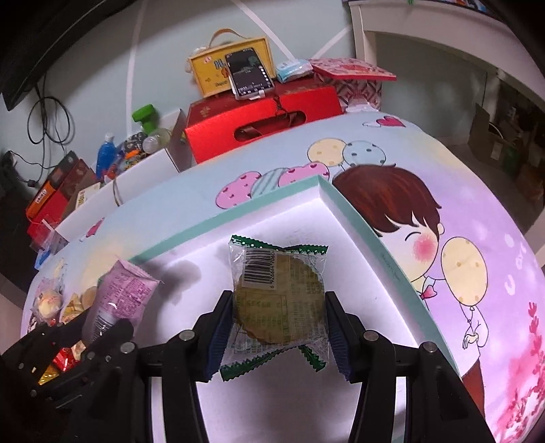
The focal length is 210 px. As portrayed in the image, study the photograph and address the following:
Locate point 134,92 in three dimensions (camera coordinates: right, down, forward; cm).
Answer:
(-43.6, -45.3, 40.9)

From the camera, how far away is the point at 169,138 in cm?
35.8

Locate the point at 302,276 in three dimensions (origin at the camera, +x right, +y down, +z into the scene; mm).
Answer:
(15, 20, 114)

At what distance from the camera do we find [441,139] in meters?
0.87

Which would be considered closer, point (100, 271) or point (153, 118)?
point (100, 271)

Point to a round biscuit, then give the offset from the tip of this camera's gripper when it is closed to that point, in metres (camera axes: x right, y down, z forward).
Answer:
[280, 300], offset (0.001, -0.006, -0.025)

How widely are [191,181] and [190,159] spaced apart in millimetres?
194

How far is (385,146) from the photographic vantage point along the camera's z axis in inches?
9.51

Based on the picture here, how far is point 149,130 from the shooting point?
1.600 feet

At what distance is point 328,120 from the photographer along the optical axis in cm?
32.2

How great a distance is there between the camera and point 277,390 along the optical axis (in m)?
0.12

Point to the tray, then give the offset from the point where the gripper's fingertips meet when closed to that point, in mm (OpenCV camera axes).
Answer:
[357,218], offset (68, -55, 37)

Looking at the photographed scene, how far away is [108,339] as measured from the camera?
4.05 inches

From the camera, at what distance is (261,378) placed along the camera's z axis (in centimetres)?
13.3

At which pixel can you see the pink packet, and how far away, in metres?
(119, 296), 0.134 metres

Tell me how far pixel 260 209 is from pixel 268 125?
0.27 m

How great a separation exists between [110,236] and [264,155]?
0.968 feet

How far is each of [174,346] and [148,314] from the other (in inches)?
6.06

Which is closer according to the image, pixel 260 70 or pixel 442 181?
pixel 442 181

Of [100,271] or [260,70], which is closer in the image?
[100,271]
